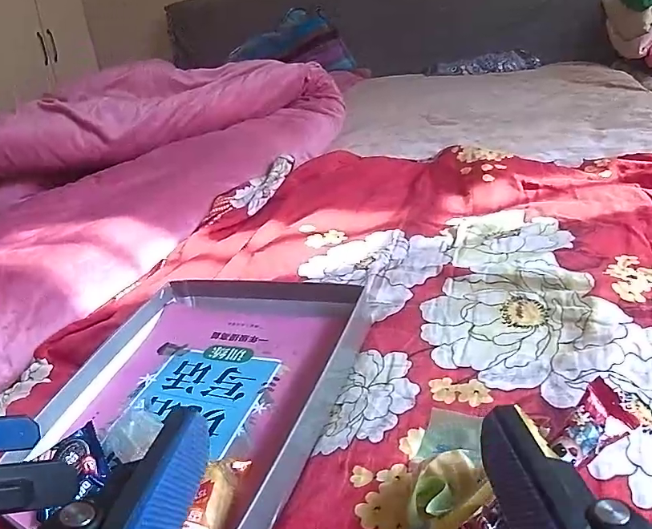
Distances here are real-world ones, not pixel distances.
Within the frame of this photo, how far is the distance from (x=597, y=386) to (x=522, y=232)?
0.288m

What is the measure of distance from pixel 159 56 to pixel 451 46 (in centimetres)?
168.9

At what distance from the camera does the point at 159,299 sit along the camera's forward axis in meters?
0.498

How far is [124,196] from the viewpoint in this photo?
2.333ft

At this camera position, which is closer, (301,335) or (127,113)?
(301,335)

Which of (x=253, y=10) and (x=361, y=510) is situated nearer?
(x=361, y=510)

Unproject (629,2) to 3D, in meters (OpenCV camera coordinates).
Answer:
(1.110, -0.996, 1.380)

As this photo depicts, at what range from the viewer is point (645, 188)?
21.39 inches

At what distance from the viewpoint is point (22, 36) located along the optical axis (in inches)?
86.14

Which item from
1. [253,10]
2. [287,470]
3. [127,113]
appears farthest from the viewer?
[253,10]

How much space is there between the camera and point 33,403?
16.96 inches

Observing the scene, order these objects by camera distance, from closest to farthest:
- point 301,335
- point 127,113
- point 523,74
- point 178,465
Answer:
point 178,465 → point 301,335 → point 127,113 → point 523,74

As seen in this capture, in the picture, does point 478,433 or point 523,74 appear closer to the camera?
point 478,433

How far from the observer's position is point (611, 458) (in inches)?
9.25

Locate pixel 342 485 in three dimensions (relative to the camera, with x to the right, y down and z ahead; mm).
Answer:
(9, 135, 280)

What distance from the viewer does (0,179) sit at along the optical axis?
80.4 centimetres

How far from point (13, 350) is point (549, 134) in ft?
3.059

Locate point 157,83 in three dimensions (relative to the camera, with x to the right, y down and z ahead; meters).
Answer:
(-0.374, -0.401, 0.993)

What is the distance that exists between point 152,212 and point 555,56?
178.5cm

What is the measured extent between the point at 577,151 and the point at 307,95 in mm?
622

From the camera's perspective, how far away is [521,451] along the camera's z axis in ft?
0.304

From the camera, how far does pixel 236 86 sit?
3.217ft

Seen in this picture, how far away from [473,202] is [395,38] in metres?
1.634
